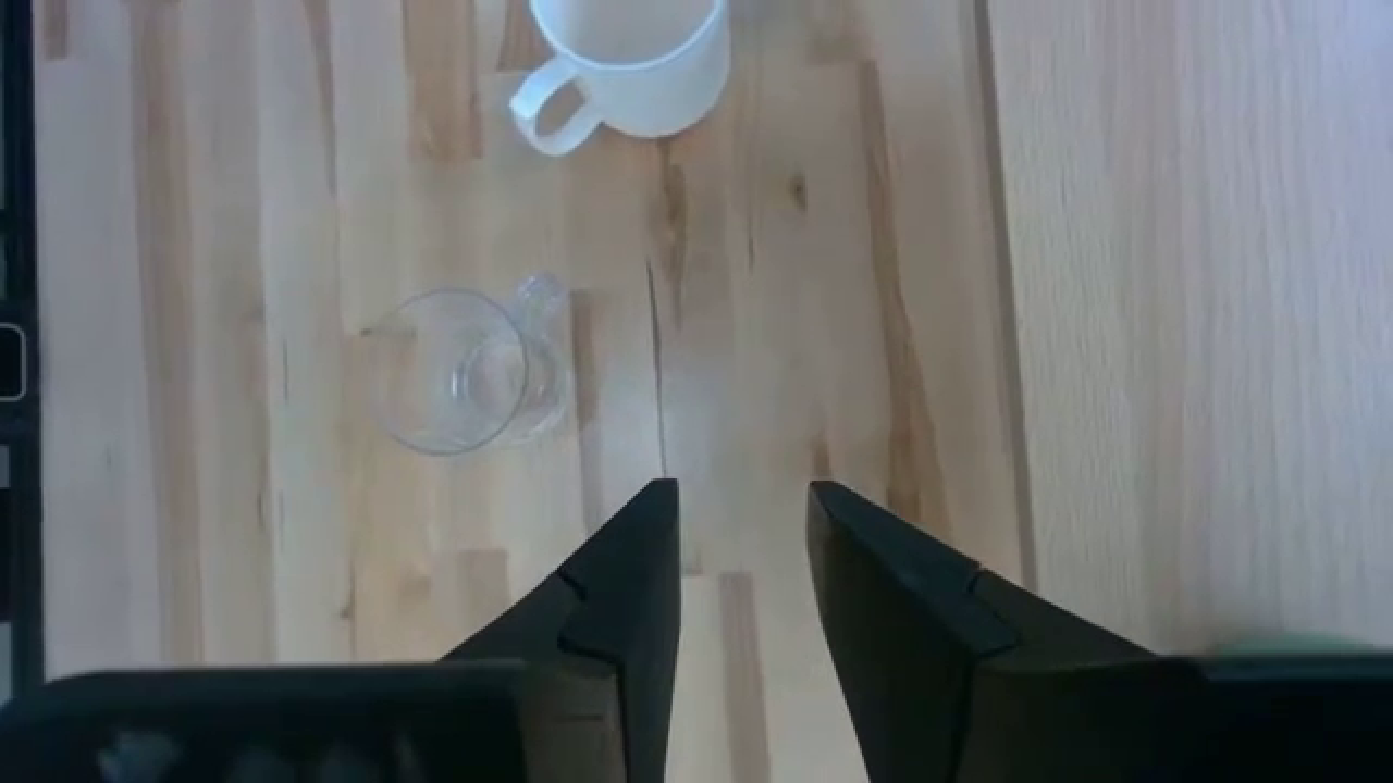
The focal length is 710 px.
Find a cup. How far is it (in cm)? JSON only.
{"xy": [466, 368], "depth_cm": 39.0}
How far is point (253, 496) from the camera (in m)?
0.396
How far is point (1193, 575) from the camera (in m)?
0.214
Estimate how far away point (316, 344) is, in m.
0.398
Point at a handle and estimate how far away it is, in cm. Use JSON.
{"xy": [553, 75], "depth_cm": 31.3}
